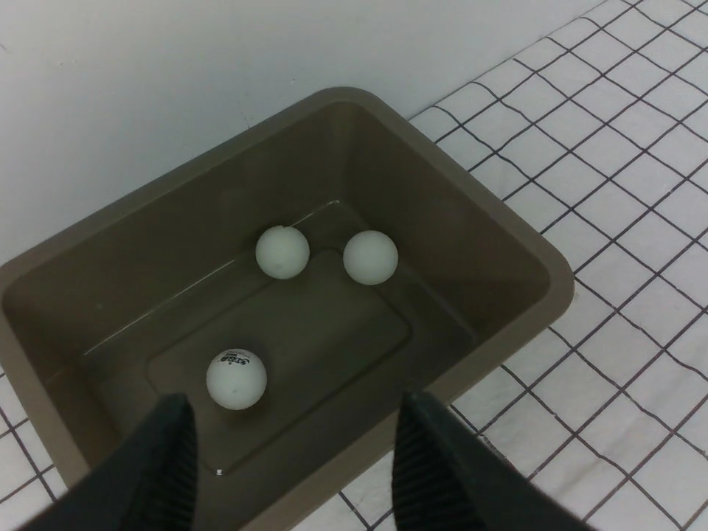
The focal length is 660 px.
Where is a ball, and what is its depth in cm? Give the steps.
Pixel: (235, 378)
Endpoints: (206, 379), (266, 379)
Span in pixels = 266 − 206 = 60 px
True span ≈ 4.0 cm
Distance = focal length × true span ÷ span in pixels = 660 × 4.0 ÷ 60 = 44.0 cm
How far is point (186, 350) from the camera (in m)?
0.477
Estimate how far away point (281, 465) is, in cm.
43.0
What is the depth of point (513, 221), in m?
0.414
